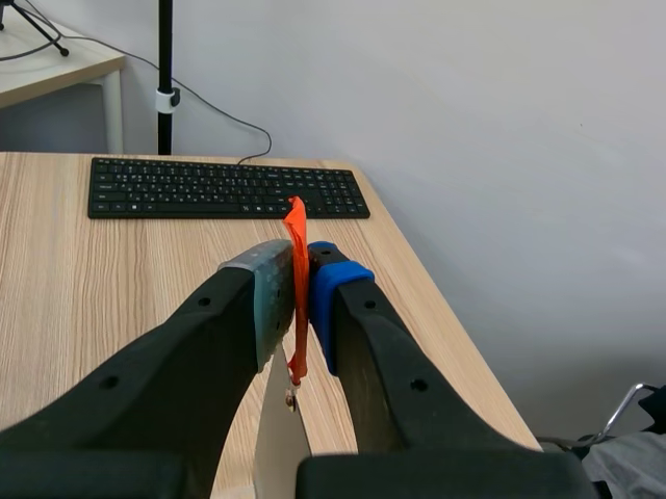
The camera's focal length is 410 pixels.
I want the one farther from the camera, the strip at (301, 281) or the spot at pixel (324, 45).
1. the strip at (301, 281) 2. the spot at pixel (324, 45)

2

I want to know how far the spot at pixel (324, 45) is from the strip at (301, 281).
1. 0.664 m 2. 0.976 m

1

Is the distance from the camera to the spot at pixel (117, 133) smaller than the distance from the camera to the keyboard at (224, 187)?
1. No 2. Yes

1

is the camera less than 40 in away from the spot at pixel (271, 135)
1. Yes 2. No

1

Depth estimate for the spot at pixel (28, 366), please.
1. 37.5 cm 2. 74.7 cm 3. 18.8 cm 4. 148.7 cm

1

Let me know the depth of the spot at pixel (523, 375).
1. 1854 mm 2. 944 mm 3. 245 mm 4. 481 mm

2

